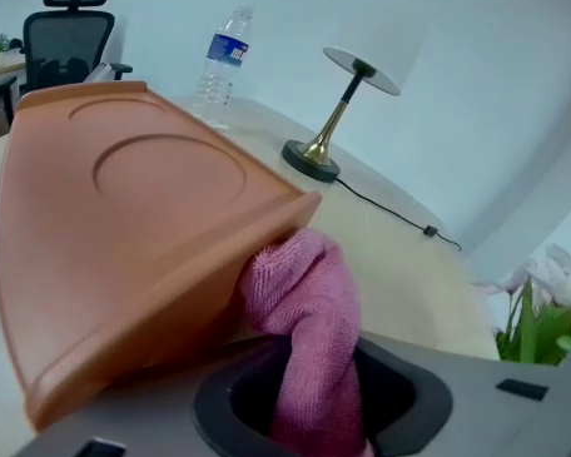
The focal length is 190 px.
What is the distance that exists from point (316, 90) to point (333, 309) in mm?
807

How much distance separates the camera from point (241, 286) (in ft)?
0.294

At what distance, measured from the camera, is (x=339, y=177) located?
421 mm

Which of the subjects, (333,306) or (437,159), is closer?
(333,306)

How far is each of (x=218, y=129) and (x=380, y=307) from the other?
15.59 inches

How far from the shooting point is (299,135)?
560 millimetres

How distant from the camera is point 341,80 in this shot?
593 millimetres

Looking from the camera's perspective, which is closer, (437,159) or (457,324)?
(457,324)

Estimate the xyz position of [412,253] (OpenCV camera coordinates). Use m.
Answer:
(0.236, 0.045, 0.300)

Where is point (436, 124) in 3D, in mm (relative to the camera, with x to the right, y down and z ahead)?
(566, -421, 543)

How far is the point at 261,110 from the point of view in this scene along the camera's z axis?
2.017 feet

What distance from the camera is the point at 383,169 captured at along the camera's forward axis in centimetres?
69.8

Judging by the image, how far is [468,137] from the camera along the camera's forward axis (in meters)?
0.505

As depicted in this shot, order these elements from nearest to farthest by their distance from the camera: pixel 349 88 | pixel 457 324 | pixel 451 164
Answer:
pixel 457 324, pixel 349 88, pixel 451 164

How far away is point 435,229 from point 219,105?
588mm

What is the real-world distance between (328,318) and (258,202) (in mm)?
72

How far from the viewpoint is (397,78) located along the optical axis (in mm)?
228
